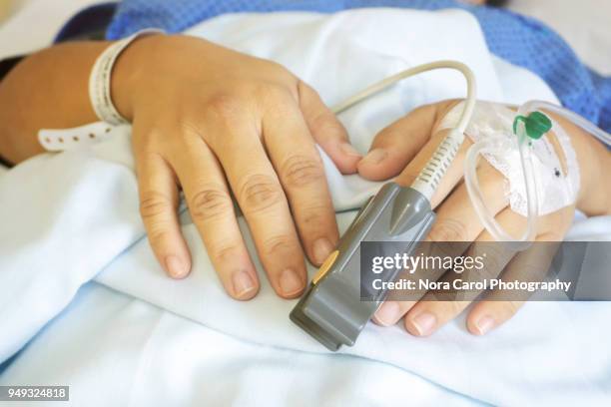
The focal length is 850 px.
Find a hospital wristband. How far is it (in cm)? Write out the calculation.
Position in the image: (105, 80)
Endpoints: (98, 118), (133, 34)
Span in the image = √((133 - 98)² + (118 - 34)²) = 91 px
Real span ≈ 4.8 cm
Depth = focal length · real span / span in the image = 850 · 4.8 / 91 = 44.8 cm
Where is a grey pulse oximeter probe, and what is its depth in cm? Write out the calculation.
Position in the image: (376, 224)
Endpoints: (320, 342), (464, 65)
Span in the image = √((464 - 320)² + (342 - 65)²) = 312 px
Real span ≈ 11.7 cm
Depth = focal length · real span / span in the image = 850 · 11.7 / 312 = 31.9 cm
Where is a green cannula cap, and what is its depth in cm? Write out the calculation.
Position in the image: (533, 125)
Endpoints: (513, 123), (551, 126)
Span in the image = √((551 - 513)² + (126 - 123)²) = 38 px
Real span ≈ 1.5 cm
Depth = focal length · real span / span in the image = 850 · 1.5 / 38 = 33.6 cm
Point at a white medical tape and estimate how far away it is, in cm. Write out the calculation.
Position in the image: (509, 158)
Endpoints: (456, 105), (575, 200)
Span in the image = √((575 - 456)² + (200 - 105)²) = 152 px
Real span ≈ 6.6 cm
Depth = focal length · real span / span in the image = 850 · 6.6 / 152 = 36.9 cm
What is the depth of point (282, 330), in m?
0.336
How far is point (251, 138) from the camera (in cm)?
37.8
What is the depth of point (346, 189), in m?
0.378
